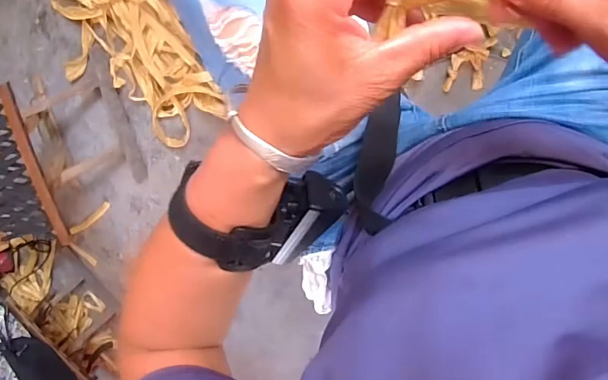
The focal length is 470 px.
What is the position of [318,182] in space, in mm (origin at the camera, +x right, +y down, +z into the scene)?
(9, -5, 297)

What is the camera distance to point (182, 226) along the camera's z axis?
26.2 centimetres

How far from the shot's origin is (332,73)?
0.19m

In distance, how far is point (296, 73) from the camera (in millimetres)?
192

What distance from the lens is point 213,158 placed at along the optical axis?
24.2 cm

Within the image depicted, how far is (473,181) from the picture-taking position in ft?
1.15

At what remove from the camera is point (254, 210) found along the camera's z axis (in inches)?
9.65

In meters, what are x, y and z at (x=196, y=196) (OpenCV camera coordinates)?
(-0.059, 0.005, 0.252)

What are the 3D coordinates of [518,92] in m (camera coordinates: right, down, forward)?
(0.210, -0.091, 0.413)

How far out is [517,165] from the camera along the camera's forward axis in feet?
1.12

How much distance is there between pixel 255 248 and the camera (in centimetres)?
26.7

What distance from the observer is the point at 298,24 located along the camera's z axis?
18.1 cm
